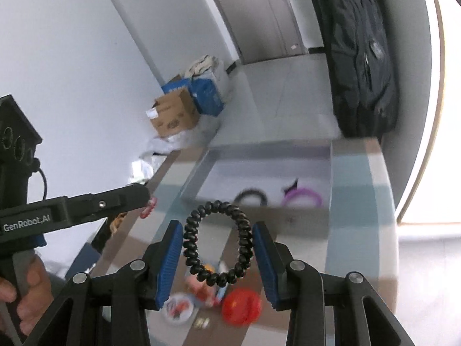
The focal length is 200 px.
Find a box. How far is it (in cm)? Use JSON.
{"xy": [173, 113], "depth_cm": 116.0}
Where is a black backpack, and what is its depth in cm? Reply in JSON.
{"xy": [365, 94], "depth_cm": 32.6}
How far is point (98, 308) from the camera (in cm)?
6.0
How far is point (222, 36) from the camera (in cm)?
209.1
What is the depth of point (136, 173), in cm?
115.6
